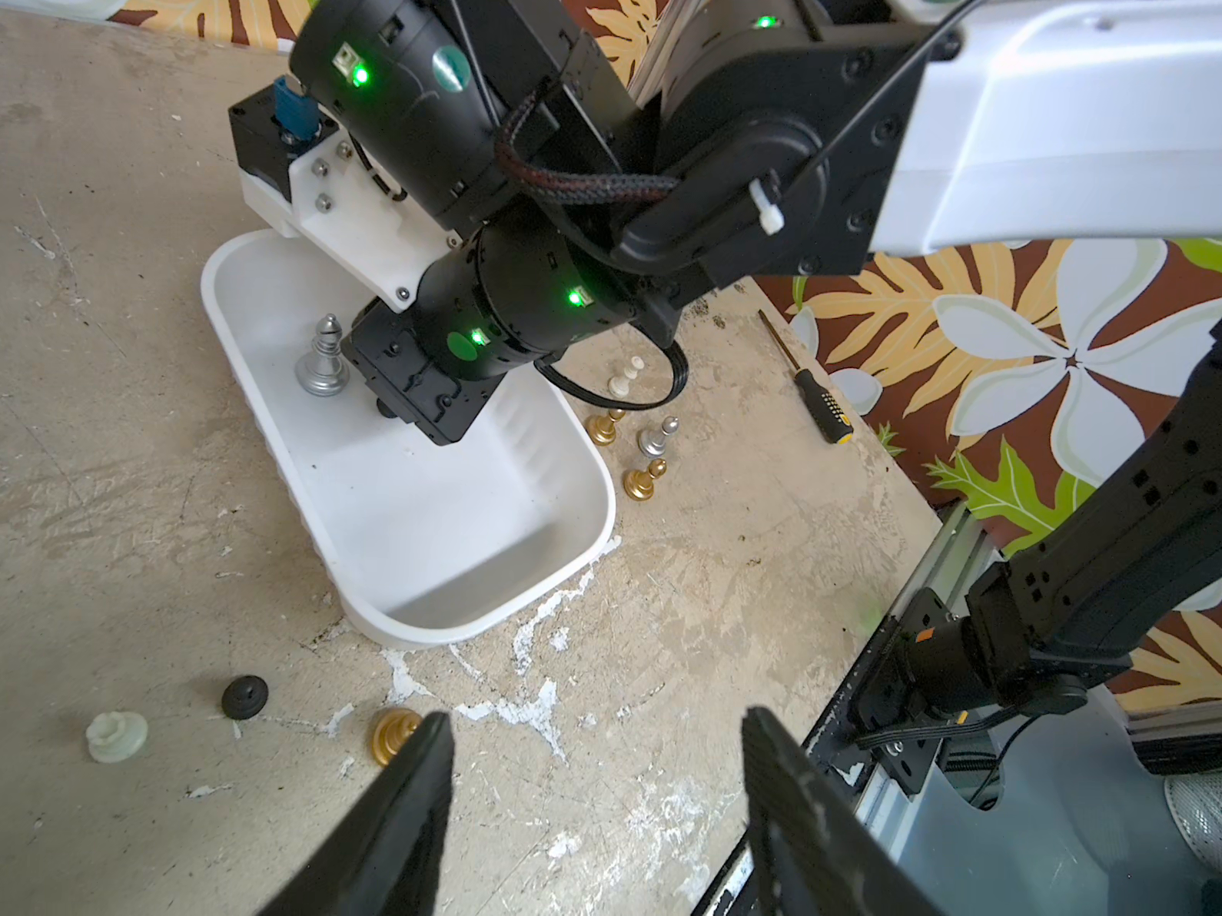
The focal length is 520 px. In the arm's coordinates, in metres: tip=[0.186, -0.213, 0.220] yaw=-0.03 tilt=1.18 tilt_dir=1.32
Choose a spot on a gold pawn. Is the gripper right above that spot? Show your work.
Gold pawn: at (387, 731)
Where the gripper would land: (394, 820)
Gap right in the picture ≈ -0.013 m
Gap up in the picture ≈ 0.032 m
Picture right, in the arm's axes = (cos(yaw), sin(yaw)) = (cos(-0.03), sin(-0.03)) = (1.000, -0.030)
Picture up, in the arm's axes = (-sin(yaw), cos(yaw)) = (0.030, 1.000)
Move = gap right × picture right + gap up × picture up = -0.013 × (1.000, -0.030) + 0.032 × (0.030, 1.000) = (-0.012, 0.032) m
Target = tip + move = (0.186, -0.213) + (-0.012, 0.032) = (0.174, -0.181) m
Length of the move = √((-0.012)² + 0.032²) = 0.034 m
Lined up (within 0.02 m)? 0.034 ≥ 0.02, so no
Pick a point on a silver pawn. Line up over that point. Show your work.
Silver pawn: at (320, 370)
Where the gripper would land: (394, 820)
Gap right in the picture ≈ -0.098 m
Gap up in the picture ≈ 0.211 m
Picture right, in the arm's axes = (cos(yaw), sin(yaw)) = (cos(-0.03), sin(-0.03)) = (1.000, -0.030)
Picture up, in the arm's axes = (-sin(yaw), cos(yaw)) = (0.030, 1.000)
Move = gap right × picture right + gap up × picture up = -0.098 × (1.000, -0.030) + 0.211 × (0.030, 1.000) = (-0.092, 0.214) m
Target = tip + move = (0.186, -0.213) + (-0.092, 0.214) = (0.094, 0.001) m
Length of the move = √((-0.092)² + 0.214²) = 0.233 m
Lined up before moving (within 0.02 m)? 0.233 ≥ 0.02, so no
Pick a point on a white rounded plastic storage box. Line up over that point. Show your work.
White rounded plastic storage box: at (449, 533)
Where the gripper would land: (394, 820)
Gap right in the picture ≈ -0.001 m
Gap up in the picture ≈ 0.139 m
Picture right, in the arm's axes = (cos(yaw), sin(yaw)) = (cos(-0.03), sin(-0.03)) = (1.000, -0.030)
Picture up, in the arm's axes = (-sin(yaw), cos(yaw)) = (0.030, 1.000)
Move = gap right × picture right + gap up × picture up = -0.001 × (1.000, -0.030) + 0.139 × (0.030, 1.000) = (0.003, 0.139) m
Target = tip + move = (0.186, -0.213) + (0.003, 0.139) = (0.189, -0.074) m
Length of the move = √(0.003² + 0.139²) = 0.139 m
Lined up before moving (within 0.02 m)? 0.139 ≥ 0.02, so no
